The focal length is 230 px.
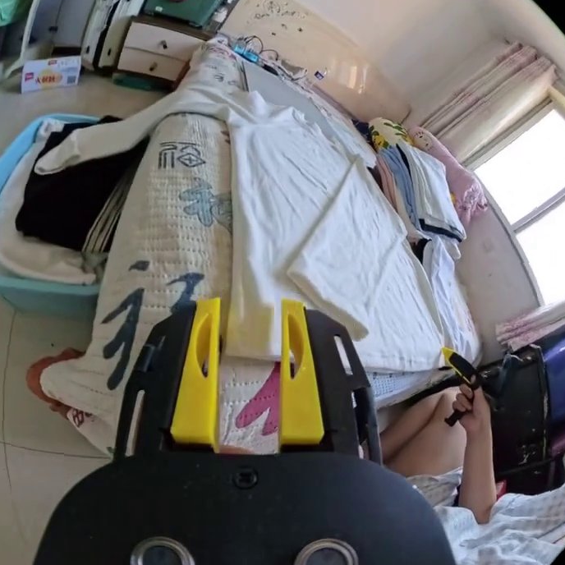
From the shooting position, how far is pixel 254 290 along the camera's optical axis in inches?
9.58

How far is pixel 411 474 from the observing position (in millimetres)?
400

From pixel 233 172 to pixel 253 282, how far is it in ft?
0.688

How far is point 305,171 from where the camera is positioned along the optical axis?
519mm

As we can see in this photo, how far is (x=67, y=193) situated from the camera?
38.1cm

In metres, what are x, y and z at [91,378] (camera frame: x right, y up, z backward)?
(-0.172, -0.087, -0.150)

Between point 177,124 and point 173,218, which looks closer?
point 173,218

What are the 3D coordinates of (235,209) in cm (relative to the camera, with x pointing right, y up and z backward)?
(-6.2, 9.9, -29.9)

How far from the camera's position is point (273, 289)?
260mm

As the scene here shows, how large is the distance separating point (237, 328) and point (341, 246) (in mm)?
283

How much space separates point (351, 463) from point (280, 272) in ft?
0.802

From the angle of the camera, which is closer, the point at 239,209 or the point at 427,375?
the point at 239,209

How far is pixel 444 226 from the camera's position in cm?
87.7

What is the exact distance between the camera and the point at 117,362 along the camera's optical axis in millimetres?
159

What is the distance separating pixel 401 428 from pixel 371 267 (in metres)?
0.465

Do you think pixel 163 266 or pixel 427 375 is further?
pixel 427 375

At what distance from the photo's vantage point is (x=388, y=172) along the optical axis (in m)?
0.978

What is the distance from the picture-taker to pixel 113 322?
0.180m

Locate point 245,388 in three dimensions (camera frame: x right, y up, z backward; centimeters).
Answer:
(-3.2, -9.8, -19.5)

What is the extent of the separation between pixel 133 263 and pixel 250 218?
0.160 m

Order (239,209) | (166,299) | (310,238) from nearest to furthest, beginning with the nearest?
(166,299), (239,209), (310,238)

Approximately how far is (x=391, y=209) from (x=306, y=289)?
741mm

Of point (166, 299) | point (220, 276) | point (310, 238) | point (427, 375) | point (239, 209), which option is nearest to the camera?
point (166, 299)
